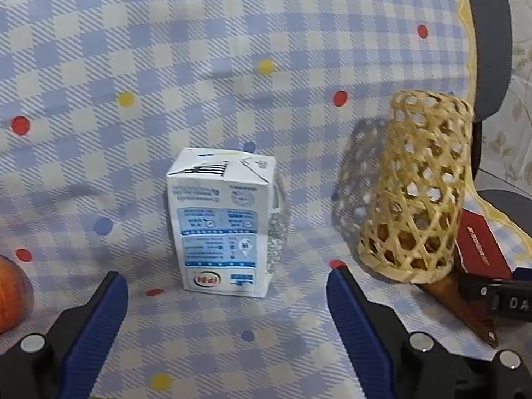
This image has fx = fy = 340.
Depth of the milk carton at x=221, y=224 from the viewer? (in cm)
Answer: The milk carton at x=221, y=224 sits about 22.8 cm away.
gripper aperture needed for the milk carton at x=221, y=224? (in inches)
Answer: Best guess: 3.1 in.
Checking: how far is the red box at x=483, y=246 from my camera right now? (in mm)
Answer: It's roughly 249 mm from the lens.
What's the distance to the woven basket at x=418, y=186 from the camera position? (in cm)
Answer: Somewhere near 21.1 cm.
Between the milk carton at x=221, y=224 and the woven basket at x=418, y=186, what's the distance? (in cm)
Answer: Roughly 14.2 cm in a straight line.
